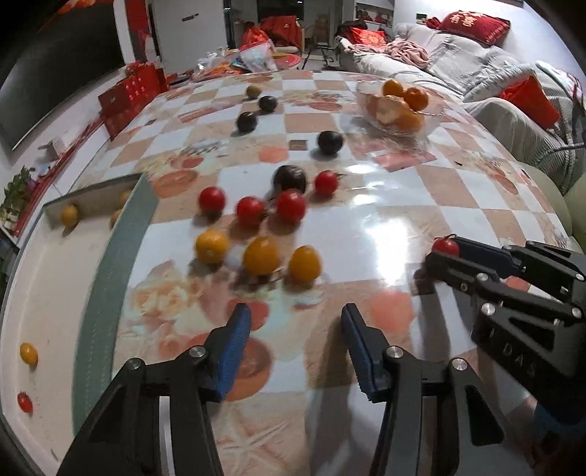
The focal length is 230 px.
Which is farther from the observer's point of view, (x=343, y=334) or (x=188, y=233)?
(x=188, y=233)

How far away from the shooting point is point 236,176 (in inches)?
7.53

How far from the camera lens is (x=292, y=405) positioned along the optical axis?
0.317 ft

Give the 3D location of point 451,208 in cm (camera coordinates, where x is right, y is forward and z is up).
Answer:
(14.4, 17.1, 3.9)

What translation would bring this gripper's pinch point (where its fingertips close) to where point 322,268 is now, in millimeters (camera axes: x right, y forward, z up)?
(17, 11, 23)

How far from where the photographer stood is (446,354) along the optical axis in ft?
0.346

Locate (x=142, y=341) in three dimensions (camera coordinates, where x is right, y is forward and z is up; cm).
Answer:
(-9.7, 11.2, -5.8)

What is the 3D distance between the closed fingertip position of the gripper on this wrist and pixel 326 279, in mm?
27

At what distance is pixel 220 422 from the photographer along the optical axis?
3.52 inches

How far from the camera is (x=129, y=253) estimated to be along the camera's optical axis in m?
0.138

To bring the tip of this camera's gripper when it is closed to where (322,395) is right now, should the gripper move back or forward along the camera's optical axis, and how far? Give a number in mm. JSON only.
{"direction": "back", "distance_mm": 31}

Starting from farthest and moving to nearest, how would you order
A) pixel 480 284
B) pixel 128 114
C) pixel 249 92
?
pixel 128 114 > pixel 249 92 > pixel 480 284

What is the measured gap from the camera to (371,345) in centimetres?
7.4

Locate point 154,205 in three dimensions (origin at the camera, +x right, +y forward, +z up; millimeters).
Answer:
(-127, 172, 41)

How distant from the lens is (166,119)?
294mm

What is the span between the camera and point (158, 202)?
0.584 ft

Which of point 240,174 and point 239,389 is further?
point 240,174

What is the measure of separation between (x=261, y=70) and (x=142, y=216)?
0.788 meters

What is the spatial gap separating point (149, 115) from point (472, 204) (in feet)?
1.785

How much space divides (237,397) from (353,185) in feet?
0.580

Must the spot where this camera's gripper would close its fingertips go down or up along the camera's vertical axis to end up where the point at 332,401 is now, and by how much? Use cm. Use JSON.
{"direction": "down", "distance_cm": 4.4}

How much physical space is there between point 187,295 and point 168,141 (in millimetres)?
235

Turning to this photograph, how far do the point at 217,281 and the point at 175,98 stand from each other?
0.469 meters

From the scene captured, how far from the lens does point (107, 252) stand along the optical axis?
0.110 m

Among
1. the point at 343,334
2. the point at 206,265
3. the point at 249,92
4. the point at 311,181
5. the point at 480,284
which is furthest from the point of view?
the point at 249,92

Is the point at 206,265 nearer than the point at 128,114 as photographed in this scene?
Yes

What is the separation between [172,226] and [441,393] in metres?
0.195
